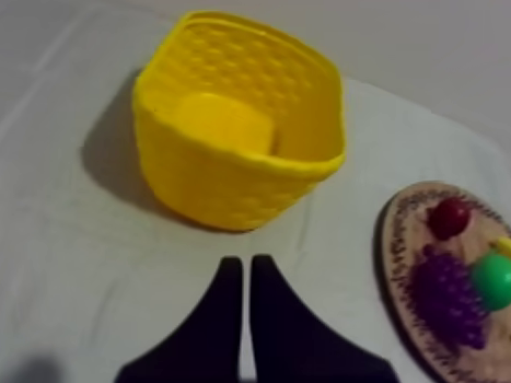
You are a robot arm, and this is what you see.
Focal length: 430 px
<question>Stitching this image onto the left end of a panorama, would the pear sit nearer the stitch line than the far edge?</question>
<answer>yes</answer>
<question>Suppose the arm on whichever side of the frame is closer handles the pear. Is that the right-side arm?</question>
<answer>yes</answer>
